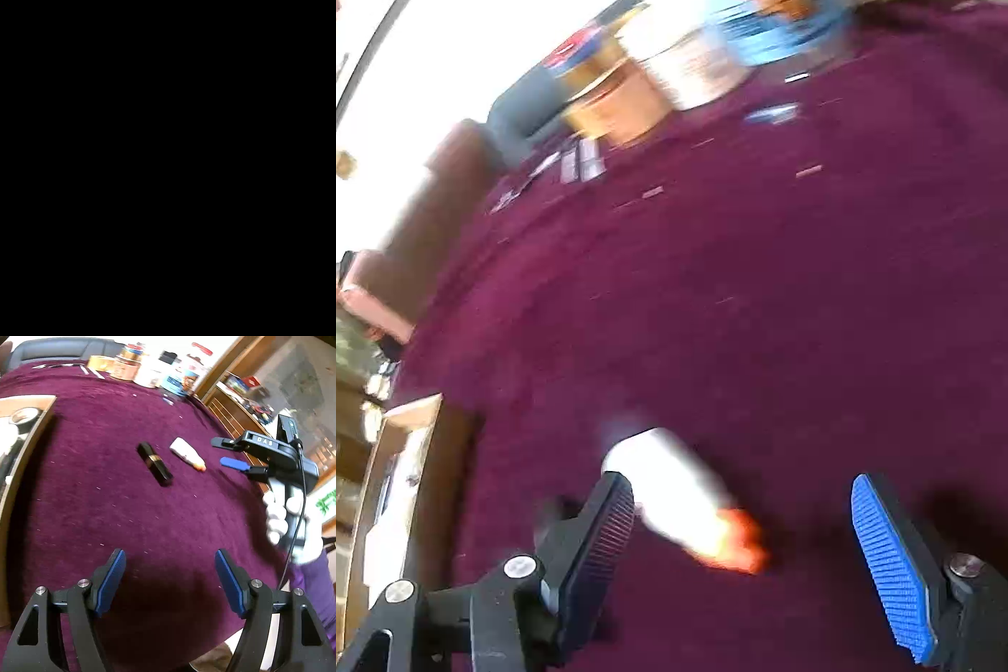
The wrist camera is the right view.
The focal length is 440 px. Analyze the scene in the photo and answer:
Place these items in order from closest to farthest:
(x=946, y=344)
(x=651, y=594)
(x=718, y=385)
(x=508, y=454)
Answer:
(x=946, y=344) < (x=651, y=594) < (x=718, y=385) < (x=508, y=454)

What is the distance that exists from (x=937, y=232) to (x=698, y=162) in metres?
0.210

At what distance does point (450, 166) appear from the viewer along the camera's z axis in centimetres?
155.9

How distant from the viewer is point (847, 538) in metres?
0.136

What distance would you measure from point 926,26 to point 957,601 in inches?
13.66

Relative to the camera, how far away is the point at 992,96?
17.8 cm

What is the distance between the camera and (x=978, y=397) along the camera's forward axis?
12.9 cm

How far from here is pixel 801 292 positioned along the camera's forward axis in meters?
0.206

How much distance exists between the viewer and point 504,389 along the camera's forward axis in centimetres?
35.1

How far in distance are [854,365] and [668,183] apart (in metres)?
0.237

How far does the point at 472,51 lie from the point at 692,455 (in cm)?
196.3

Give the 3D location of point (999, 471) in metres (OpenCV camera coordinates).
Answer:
(0.107, 0.044, 0.112)

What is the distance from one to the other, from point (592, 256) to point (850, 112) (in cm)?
22.8

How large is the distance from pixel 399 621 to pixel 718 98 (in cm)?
43.2

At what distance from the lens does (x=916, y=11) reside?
0.245m

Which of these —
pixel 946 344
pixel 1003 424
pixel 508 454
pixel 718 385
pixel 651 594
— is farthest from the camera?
pixel 508 454

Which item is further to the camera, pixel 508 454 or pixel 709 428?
pixel 508 454

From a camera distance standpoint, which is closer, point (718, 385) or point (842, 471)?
point (842, 471)

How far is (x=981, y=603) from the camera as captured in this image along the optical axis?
0.054m

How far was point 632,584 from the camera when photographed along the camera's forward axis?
7.17 inches

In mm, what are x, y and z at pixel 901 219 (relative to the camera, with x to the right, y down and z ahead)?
(108, -58, 188)

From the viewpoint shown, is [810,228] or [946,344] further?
[810,228]

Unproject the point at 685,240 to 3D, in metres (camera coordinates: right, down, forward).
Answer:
(0.008, -0.064, 0.289)
